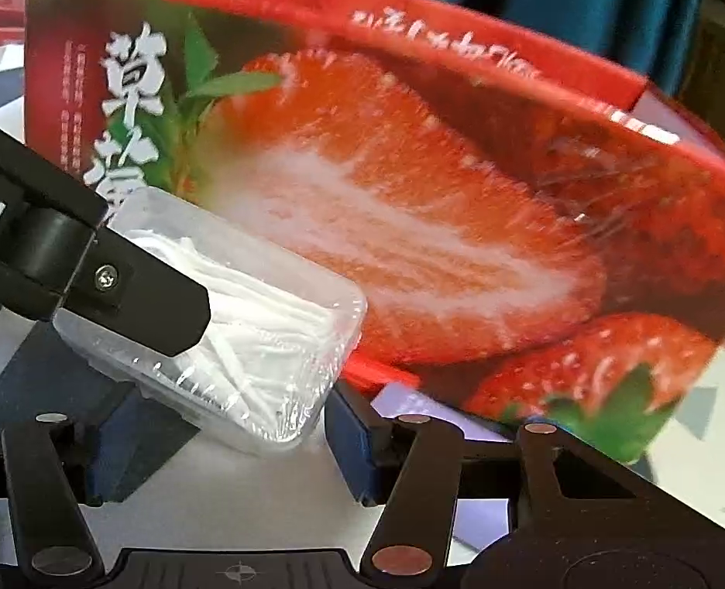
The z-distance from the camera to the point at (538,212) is 17.9 cm.
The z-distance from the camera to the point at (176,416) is 18.7 cm.
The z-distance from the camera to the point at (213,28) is 17.1 cm.
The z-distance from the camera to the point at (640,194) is 16.8 cm.
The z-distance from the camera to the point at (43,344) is 19.2 cm.
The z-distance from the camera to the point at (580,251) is 18.2 cm.
